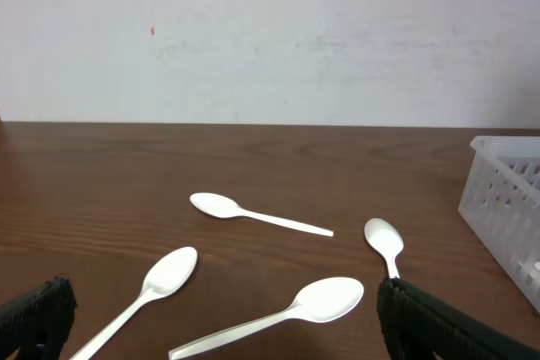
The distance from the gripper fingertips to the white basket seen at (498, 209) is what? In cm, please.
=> around 33.4 centimeters
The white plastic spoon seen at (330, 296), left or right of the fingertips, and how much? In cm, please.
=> right: 9.2 centimeters
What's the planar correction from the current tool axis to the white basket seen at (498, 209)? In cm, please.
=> right: 26.1 centimeters and down: 8.6 centimeters
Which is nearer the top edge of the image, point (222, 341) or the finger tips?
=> the finger tips
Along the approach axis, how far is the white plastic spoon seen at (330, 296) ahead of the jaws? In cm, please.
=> around 13.3 centimeters
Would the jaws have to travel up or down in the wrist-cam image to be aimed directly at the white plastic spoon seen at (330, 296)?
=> down
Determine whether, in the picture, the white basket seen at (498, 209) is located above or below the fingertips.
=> above
